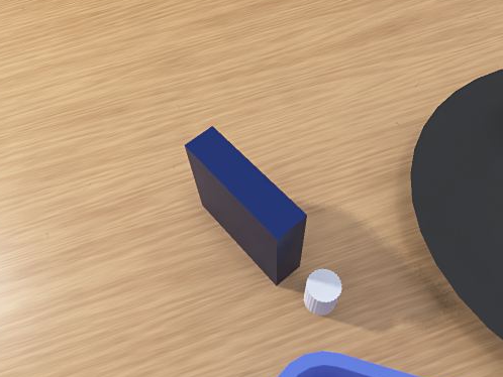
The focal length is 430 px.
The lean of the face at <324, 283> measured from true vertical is 90 degrees.
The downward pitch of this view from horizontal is 59 degrees.
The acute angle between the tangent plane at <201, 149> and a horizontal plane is 0 degrees.
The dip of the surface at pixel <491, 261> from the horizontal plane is 18 degrees.
